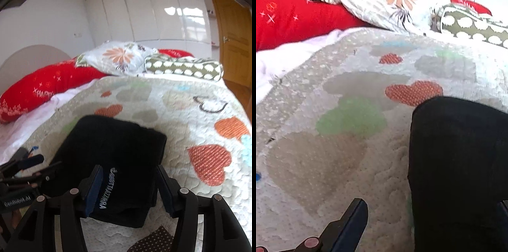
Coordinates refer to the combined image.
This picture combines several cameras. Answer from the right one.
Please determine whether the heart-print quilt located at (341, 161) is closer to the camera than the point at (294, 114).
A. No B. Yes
B.
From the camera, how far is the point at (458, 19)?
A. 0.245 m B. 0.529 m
B.
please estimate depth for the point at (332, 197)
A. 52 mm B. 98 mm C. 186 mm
C.
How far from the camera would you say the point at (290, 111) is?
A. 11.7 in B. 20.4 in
A.
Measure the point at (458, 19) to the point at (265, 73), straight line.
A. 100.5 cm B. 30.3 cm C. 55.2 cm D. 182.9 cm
C.
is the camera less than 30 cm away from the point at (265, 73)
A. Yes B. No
B.
